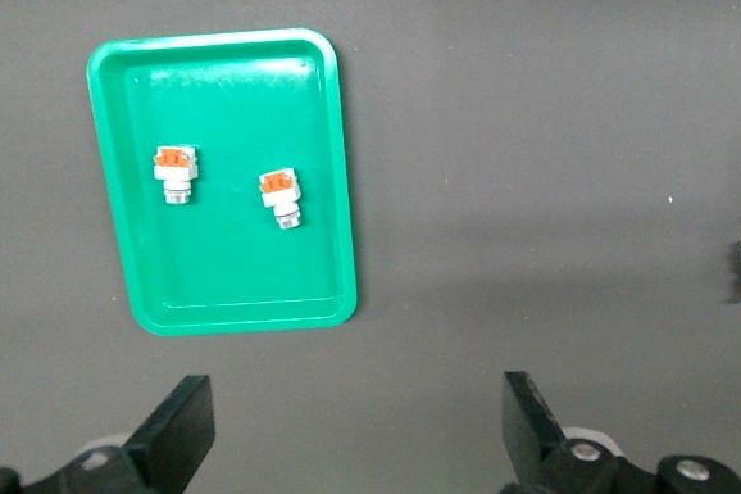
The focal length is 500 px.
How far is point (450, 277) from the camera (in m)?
0.597
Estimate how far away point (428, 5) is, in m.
0.528
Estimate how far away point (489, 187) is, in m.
0.572
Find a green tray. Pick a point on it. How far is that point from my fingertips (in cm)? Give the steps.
Where the fingertips would meet: pixel (359, 406), depth ≈ 16.4 cm
Green tray: pixel (212, 264), depth ≈ 59.3 cm
Ahead = object depth − fingertip depth = 59.3 − 16.4 = 42.9 cm
Right of the fingertips ≈ -20.4 cm
Down from the fingertips ≈ -0.7 cm
Straight-line distance = √(ahead² + right² + down²) = √(42.9² + (-20.4)² + (-0.7)²) = 47.5 cm
